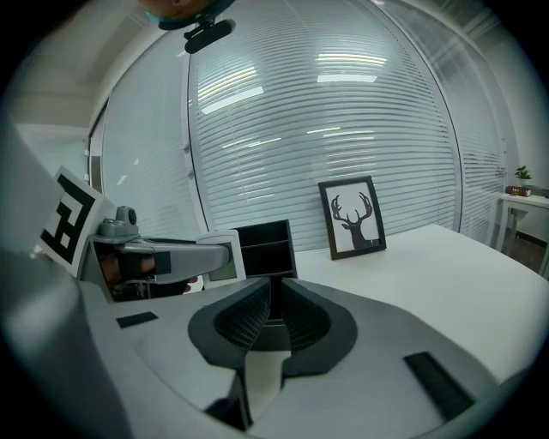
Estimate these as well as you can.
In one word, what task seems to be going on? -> Manipulation
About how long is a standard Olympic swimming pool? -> An Olympic swimming pool is 50 metres long.
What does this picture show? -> A fisheye view shows a gripper over a white table in a room with blinds, with a few objects standing on the table.
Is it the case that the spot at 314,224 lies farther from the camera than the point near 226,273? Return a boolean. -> true
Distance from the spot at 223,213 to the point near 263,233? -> ~24.2 cm
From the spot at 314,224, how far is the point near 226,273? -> About 31.5 cm.
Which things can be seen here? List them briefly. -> Gripper, framed picture, black organizer, white table, blinds, potted plant, black-and-white marker
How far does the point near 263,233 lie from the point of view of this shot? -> The point near 263,233 sits about 26.1 cm away.
